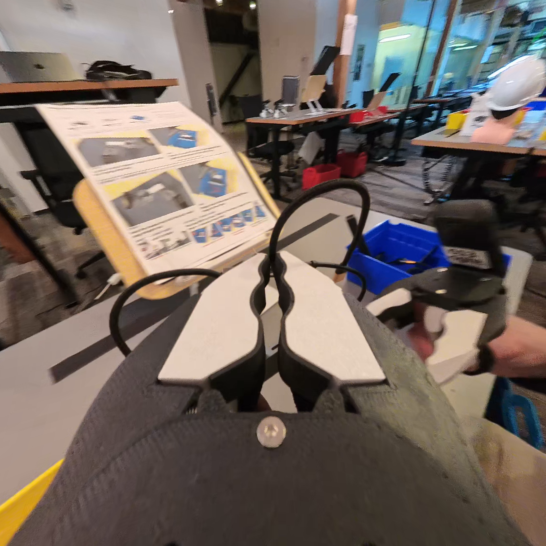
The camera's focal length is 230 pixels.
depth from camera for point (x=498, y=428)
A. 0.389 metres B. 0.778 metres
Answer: A.
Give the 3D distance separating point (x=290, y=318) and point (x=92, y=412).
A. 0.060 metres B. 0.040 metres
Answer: A.
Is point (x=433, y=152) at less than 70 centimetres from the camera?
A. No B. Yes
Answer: A.
